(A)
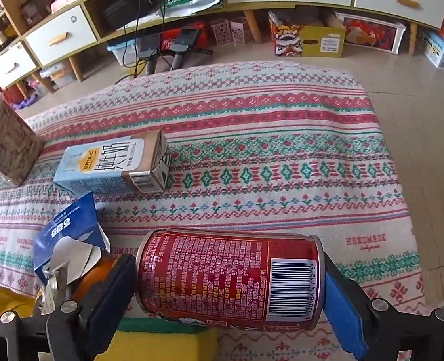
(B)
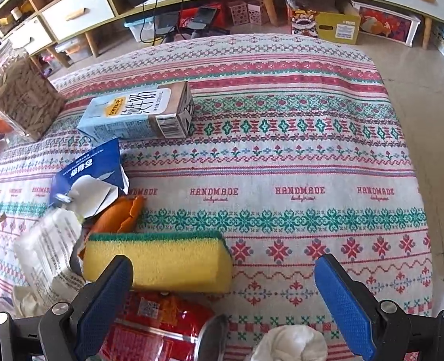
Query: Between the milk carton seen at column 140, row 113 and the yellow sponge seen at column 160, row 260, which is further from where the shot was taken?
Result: milk carton
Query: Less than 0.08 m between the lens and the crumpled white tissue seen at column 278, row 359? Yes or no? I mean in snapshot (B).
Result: No.
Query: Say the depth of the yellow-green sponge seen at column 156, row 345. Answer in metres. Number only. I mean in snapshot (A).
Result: 0.102
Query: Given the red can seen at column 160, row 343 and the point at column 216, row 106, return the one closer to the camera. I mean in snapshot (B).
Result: red can seen at column 160, row 343
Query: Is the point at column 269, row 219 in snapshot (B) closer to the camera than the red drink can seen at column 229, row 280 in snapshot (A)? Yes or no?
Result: No.
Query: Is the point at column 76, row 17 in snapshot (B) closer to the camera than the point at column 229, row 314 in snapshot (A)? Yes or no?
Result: No.
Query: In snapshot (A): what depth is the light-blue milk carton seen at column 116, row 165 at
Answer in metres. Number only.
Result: 0.201
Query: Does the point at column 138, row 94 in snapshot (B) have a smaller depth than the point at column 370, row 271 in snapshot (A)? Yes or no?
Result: No.
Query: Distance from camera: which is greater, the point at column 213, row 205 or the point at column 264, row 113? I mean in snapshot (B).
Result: point at column 264, row 113
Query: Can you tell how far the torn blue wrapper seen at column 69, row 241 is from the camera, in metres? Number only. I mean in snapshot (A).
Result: 0.179
